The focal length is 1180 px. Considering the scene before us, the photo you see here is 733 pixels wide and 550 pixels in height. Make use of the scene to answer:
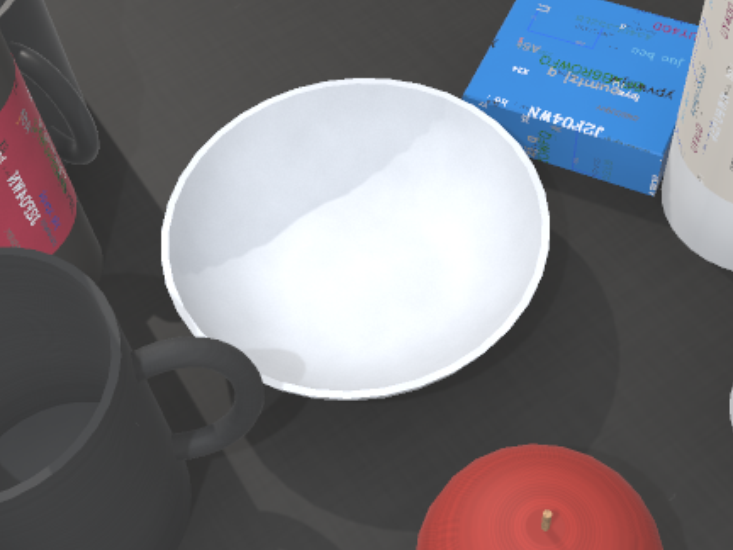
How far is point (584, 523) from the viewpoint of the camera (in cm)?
34.6

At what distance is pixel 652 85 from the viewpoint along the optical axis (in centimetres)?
49.2

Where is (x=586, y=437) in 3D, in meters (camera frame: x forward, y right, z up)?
(0.438, 0.081, -0.060)

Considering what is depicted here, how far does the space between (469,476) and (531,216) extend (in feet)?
0.417

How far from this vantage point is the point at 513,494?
13.90 inches

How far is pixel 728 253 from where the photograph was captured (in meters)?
0.466

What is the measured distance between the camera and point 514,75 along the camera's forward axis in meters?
0.500

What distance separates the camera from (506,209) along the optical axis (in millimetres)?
472

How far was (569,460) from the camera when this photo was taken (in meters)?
0.364

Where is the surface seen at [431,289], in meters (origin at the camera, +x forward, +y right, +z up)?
(0.473, 0.026, -0.006)

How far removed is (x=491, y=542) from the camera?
34.6 centimetres

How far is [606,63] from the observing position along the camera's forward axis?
50.0 cm

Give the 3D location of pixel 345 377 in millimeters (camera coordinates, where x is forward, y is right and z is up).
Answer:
(445, -8, -39)
